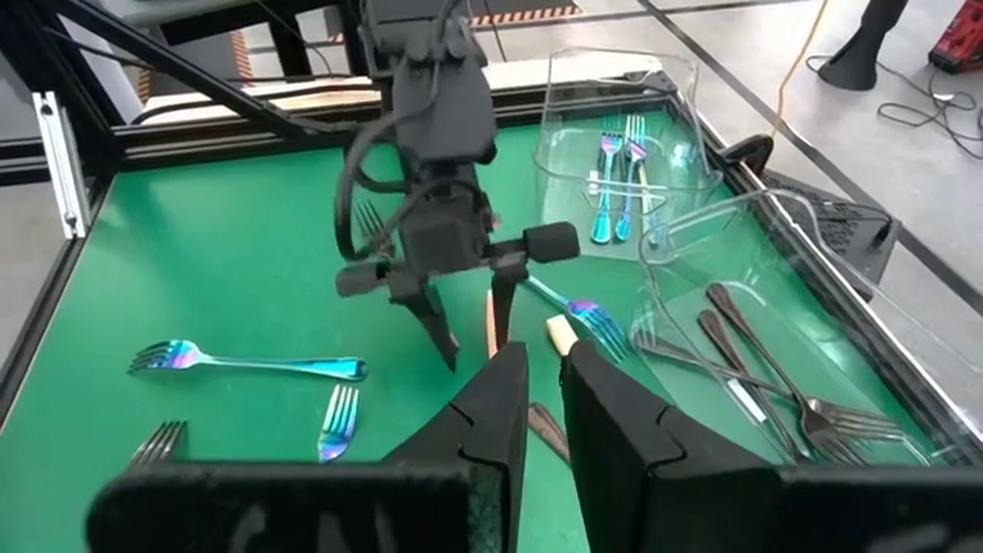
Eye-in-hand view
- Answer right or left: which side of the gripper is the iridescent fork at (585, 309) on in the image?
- Right.
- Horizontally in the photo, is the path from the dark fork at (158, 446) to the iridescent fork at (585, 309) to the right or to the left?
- Right.
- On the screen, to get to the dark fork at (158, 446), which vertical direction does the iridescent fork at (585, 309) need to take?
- Down.
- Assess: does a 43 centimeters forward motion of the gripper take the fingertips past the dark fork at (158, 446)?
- Yes.
